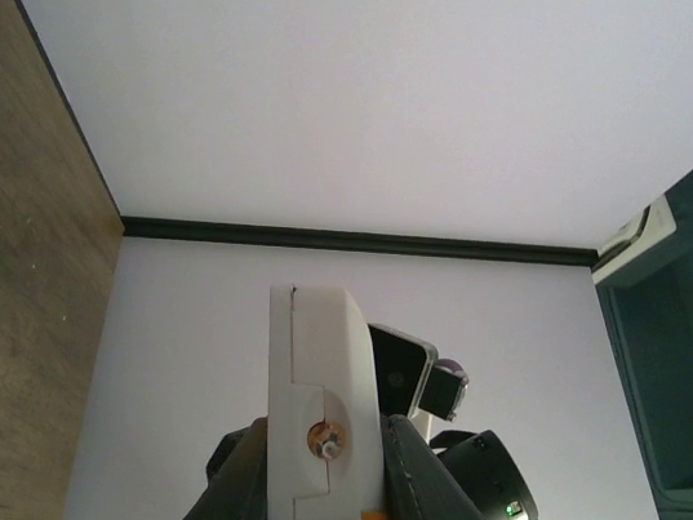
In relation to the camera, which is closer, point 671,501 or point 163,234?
point 163,234

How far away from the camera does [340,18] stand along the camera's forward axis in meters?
0.564

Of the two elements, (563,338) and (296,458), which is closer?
(296,458)

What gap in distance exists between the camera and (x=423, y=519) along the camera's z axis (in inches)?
2.48

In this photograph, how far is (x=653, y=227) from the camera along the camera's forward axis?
2428mm

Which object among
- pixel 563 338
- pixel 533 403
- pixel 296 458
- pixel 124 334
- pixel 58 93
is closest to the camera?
pixel 296 458

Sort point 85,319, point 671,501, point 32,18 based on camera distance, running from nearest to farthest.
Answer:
point 32,18 < point 85,319 < point 671,501

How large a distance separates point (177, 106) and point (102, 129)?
12.9 cm

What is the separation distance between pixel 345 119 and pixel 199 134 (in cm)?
21.5

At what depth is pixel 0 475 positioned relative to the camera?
510 millimetres

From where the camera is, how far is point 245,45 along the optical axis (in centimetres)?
59.3

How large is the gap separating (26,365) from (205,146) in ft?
1.256

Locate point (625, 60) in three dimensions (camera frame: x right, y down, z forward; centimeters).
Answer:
(34.0, -24.5, 62.6)

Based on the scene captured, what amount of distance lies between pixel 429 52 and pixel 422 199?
318 mm

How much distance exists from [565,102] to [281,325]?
2.333 feet

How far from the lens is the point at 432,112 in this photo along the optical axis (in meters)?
0.700

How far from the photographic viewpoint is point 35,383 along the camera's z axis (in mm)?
579

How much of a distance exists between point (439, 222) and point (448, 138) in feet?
0.778

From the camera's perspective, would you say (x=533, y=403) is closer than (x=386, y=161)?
No

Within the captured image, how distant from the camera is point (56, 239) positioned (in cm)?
61.3

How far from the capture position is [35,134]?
1.793 ft

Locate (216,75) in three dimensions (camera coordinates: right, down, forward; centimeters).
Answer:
(-16.5, -23.3, 63.2)

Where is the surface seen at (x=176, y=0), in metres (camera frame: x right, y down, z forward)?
(-0.185, -0.281, 0.537)
